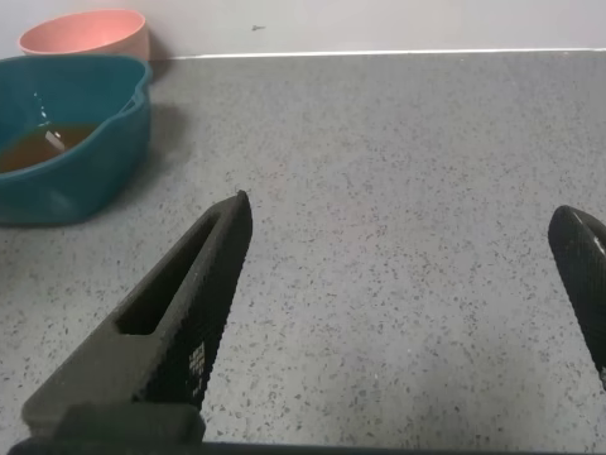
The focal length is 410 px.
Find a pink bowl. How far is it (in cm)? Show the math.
Position in the image: (83, 32)
Edges: (30, 29), (148, 34)
Size in pixels = √((148 − 30)² + (34 − 29)²) = 118 px
Actual size ≈ 15.4 cm
Depth = focal length × actual size ÷ size in pixels = 410 × 15.4 ÷ 118 = 53.5 cm
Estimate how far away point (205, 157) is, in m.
0.443
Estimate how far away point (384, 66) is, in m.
0.592
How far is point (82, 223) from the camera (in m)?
0.374
